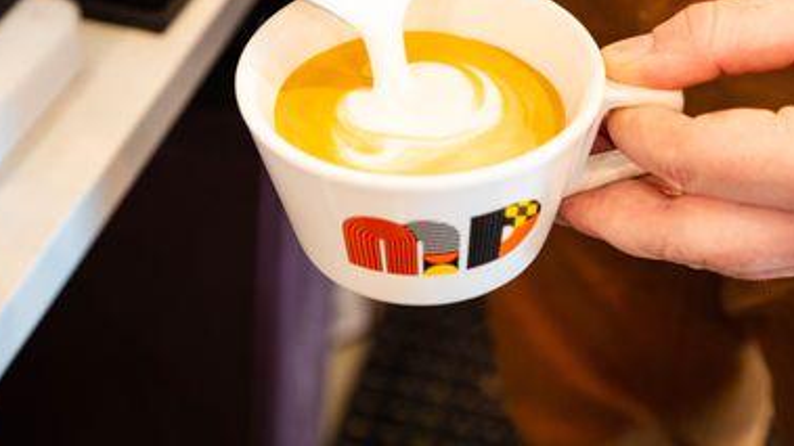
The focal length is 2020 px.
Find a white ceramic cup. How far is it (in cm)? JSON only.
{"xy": [440, 206], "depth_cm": 51.6}
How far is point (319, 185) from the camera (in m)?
0.518
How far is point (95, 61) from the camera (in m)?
0.666
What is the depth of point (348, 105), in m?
0.568
